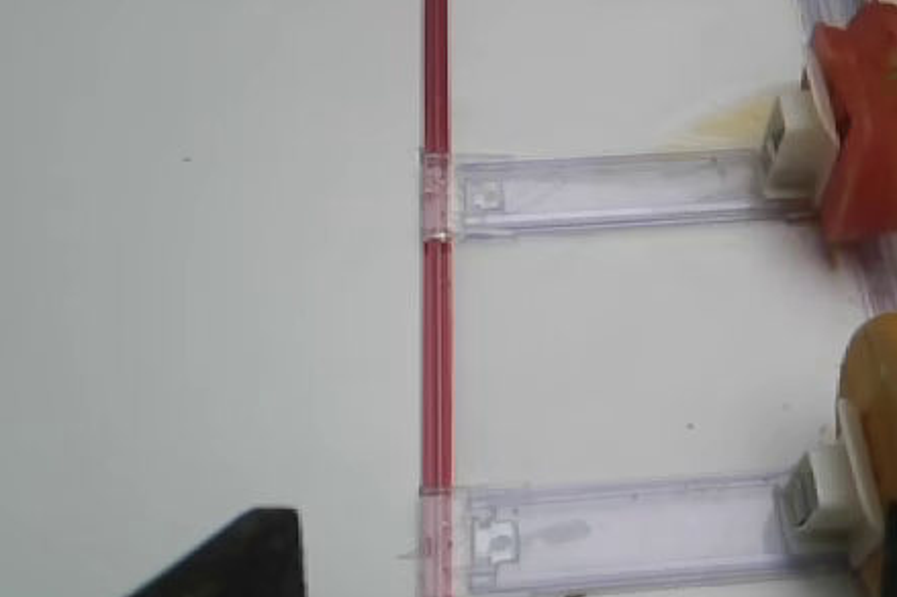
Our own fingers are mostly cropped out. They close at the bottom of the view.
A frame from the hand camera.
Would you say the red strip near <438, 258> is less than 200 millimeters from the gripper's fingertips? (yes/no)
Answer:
no
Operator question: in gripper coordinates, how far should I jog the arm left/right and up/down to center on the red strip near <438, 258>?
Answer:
left by 55 millimeters and down by 38 millimeters
